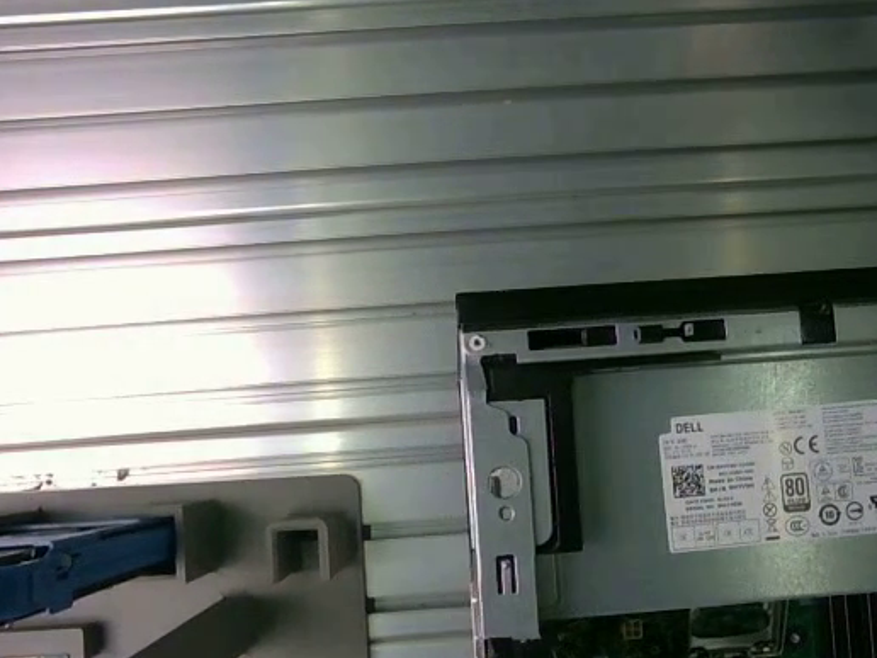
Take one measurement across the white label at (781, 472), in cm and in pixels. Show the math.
Physical size ≈ 4.1 cm
Edges: (776, 411), (788, 540)
Size in pixels = √((788 − 776)² + (540 − 411)²) = 130 px
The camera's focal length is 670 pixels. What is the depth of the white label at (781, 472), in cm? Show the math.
Depth = focal length × physical size ÷ size in pixels = 670 × 4.1 ÷ 130 = 21.1 cm
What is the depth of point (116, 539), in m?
0.274
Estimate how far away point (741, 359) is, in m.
0.211
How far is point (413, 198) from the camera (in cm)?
37.5
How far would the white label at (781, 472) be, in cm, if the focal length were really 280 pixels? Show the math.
Depth = focal length × physical size ÷ size in pixels = 280 × 4.1 ÷ 130 = 8.8 cm
